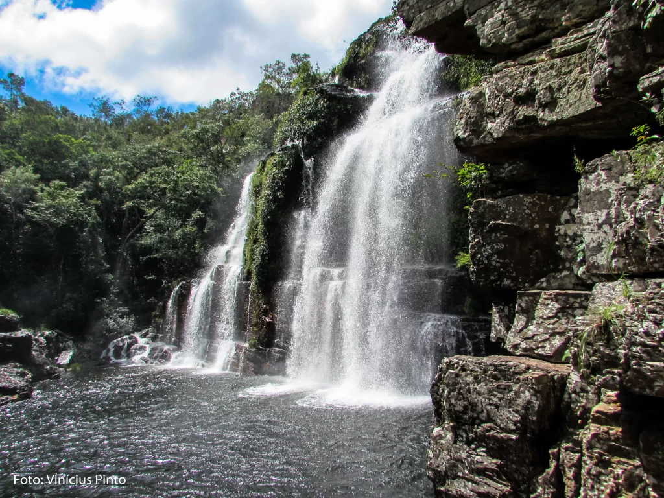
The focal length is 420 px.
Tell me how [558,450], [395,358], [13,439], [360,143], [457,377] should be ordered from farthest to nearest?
[360,143] → [395,358] → [13,439] → [457,377] → [558,450]

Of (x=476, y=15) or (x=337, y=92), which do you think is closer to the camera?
(x=476, y=15)

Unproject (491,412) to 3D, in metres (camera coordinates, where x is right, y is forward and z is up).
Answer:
(1.51, 3.96, -1.54)

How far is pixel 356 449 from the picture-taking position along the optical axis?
675 cm

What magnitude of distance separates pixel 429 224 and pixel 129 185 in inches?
818

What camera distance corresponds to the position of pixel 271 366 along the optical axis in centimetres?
1412

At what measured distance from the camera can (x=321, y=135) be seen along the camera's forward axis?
719 inches

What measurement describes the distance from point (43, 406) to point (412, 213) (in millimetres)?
11121

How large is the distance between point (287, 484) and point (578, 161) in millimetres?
5418

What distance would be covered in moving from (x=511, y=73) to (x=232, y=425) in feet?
25.1

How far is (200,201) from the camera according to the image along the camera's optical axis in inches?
992

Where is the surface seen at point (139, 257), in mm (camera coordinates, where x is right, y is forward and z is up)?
(-11326, 24656, -514)

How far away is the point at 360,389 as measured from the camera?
11.0 metres

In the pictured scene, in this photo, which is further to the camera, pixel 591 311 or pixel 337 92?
pixel 337 92

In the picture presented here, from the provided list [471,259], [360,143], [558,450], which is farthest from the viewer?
[360,143]

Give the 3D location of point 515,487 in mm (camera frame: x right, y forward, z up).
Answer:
(1633, 3730, -2117)

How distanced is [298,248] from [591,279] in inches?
502

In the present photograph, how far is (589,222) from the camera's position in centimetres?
397

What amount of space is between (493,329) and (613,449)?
2192 mm

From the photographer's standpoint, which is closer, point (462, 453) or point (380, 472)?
point (462, 453)

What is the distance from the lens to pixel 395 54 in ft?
63.0

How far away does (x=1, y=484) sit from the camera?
20.6 feet

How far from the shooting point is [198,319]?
61.5ft
